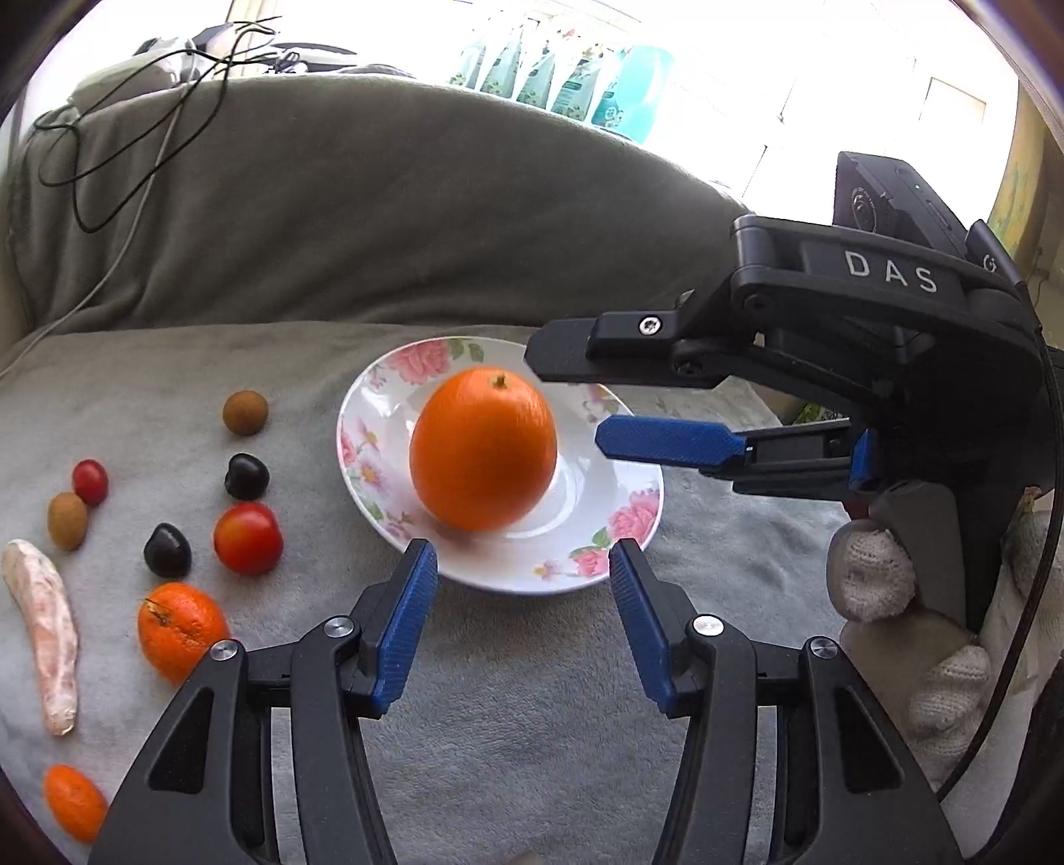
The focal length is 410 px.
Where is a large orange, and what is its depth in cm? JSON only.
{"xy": [484, 450], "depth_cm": 14.6}
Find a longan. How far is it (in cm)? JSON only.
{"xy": [245, 413], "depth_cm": 18.5}
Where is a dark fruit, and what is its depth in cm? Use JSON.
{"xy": [247, 476], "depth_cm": 16.3}
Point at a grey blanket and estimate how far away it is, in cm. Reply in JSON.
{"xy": [532, 732], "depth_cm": 13.5}
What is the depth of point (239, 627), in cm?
12.7
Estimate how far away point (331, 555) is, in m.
0.17
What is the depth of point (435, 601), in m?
0.17
